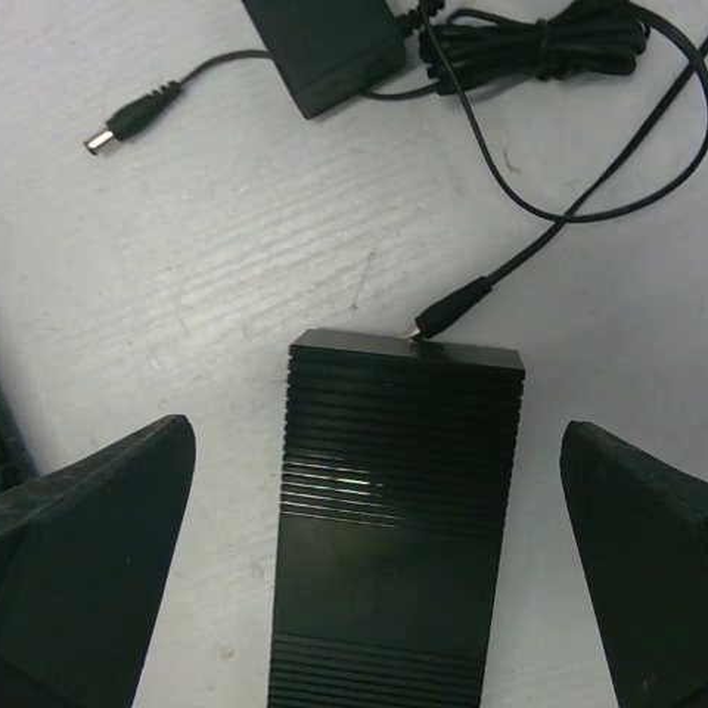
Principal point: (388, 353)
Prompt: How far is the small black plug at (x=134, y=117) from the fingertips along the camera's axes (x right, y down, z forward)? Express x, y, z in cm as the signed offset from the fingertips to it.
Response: (-7.6, -9.2, 5.0)

